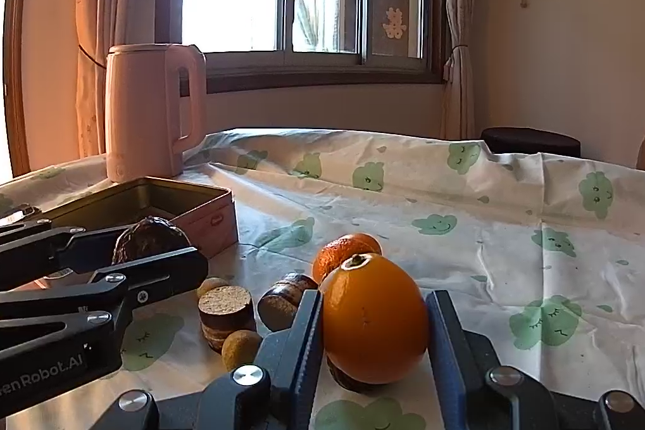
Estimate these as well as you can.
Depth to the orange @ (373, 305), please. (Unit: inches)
It's roughly 4.0 in from the lens.
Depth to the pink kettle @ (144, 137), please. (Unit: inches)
It's roughly 20.2 in from the lens.
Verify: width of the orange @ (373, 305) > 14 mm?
yes
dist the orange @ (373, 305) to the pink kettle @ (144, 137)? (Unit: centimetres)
Best guess: 55.1 cm.
